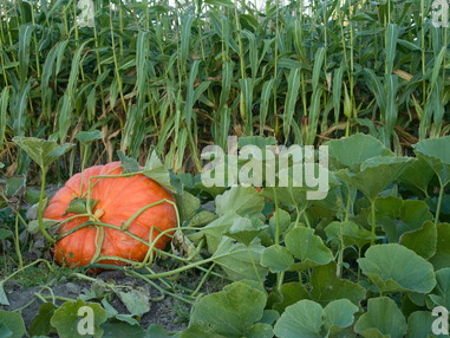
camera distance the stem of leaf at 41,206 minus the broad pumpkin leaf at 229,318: 0.70 m.
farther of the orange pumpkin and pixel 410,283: The orange pumpkin.
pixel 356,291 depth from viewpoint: 2.29 m.
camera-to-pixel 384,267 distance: 2.20 m.
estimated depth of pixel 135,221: 2.98 m.
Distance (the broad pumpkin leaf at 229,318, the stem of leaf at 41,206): 1.03 m.
